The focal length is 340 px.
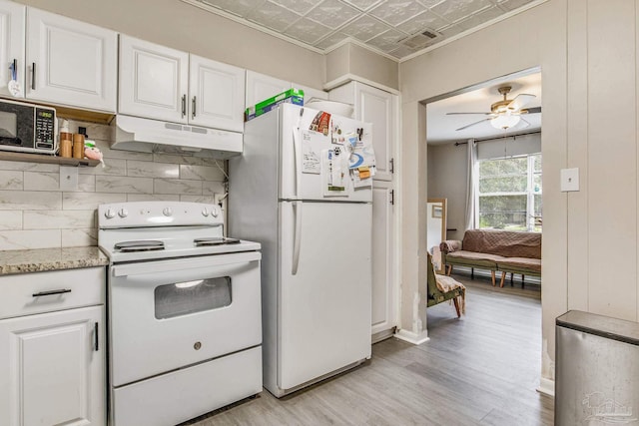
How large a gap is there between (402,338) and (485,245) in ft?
12.4

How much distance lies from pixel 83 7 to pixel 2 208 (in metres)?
1.18

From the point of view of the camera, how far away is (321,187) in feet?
7.01

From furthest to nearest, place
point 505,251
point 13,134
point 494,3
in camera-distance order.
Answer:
point 505,251, point 494,3, point 13,134

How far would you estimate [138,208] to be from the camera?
2.09m

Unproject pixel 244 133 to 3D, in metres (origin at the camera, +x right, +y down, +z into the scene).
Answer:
(-0.51, -0.54, 2.34)

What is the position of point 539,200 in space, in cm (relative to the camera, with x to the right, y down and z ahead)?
(374, -22, 583)

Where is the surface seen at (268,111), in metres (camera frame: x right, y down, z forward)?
(-0.33, -0.65, 2.18)

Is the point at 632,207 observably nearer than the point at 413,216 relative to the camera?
Yes

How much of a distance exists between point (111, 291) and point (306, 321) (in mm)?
1053

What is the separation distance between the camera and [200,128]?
2.15m

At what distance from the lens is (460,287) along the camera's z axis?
11.9ft

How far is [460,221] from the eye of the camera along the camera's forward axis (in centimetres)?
686

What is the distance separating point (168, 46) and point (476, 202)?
6.04m

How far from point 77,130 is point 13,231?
25.3 inches

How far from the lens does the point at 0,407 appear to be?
53.9 inches

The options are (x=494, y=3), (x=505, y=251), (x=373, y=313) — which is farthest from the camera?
(x=505, y=251)

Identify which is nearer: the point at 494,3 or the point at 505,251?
the point at 494,3

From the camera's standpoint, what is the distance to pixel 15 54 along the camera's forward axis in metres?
1.61

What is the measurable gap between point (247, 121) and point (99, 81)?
0.85m

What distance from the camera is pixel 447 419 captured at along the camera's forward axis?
1.83 metres

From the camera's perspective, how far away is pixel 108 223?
197 cm

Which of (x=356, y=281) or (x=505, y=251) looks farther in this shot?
(x=505, y=251)
